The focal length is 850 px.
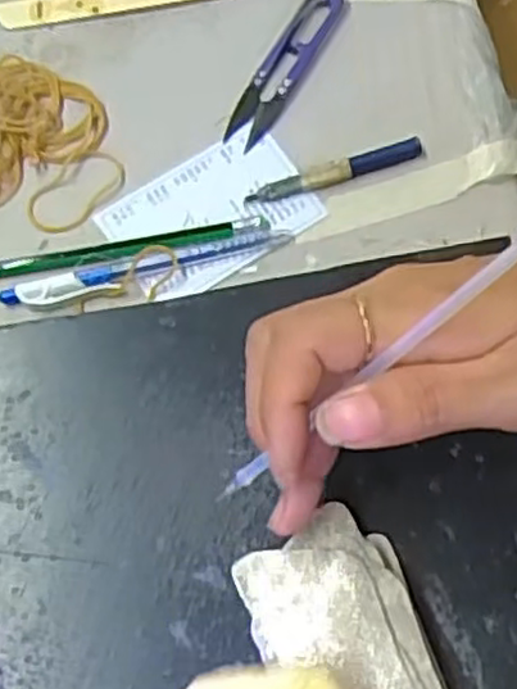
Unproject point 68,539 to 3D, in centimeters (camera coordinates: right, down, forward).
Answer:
(-7.2, 7.4, 31.9)

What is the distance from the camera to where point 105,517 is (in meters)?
0.321

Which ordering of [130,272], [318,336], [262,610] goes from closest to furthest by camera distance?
[318,336] → [262,610] → [130,272]

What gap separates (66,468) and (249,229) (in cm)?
14.6

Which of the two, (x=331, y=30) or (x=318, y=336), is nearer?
(x=318, y=336)

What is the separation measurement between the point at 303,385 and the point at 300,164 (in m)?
0.205

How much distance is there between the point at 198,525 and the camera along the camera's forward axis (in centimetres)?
31.9

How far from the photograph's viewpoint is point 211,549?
12.46 inches

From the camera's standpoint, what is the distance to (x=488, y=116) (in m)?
0.424

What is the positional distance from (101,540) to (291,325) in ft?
0.438

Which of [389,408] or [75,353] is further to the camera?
[75,353]

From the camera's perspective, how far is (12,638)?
30.7 centimetres

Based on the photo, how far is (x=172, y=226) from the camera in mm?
412

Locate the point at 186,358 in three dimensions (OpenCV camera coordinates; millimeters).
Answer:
(-29, 6, 343)

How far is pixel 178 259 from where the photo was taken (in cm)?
40.4

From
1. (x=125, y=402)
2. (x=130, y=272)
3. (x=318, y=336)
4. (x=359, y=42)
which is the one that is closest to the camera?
(x=318, y=336)

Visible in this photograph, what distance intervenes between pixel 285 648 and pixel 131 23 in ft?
1.082

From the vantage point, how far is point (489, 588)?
308mm

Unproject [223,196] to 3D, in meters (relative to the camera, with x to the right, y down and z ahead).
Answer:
(-0.017, -0.071, 0.417)

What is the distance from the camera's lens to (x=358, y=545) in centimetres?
30.0

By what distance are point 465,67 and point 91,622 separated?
31.9 centimetres

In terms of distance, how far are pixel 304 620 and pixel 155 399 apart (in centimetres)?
10.6

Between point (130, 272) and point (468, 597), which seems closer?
point (468, 597)
